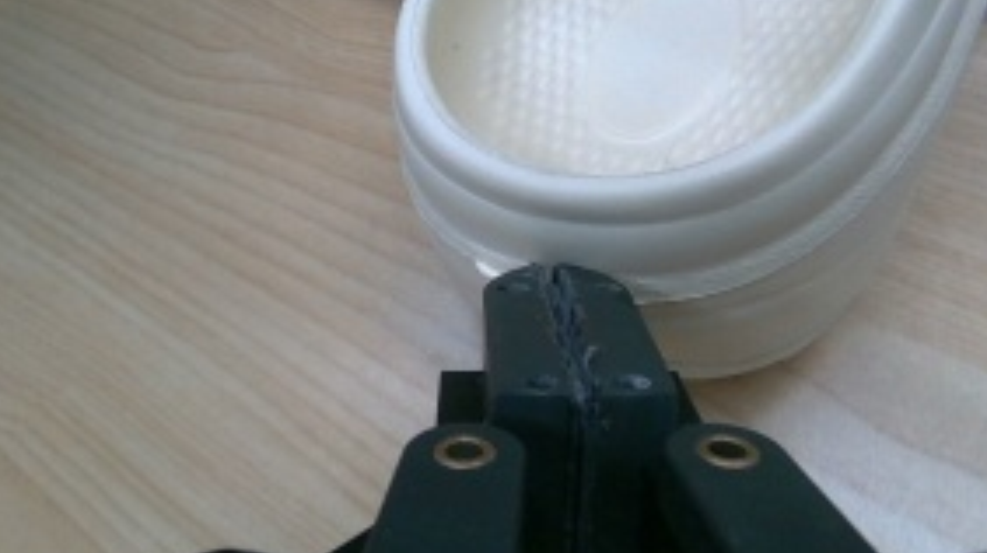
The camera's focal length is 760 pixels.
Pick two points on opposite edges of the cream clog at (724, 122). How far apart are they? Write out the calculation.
True size: about 7.2 cm
Edge pixels: (404, 122), (932, 122)
Size in pixels = 932 - 404 = 528 px
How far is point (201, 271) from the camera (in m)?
0.19
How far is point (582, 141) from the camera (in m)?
0.14
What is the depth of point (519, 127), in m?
0.14
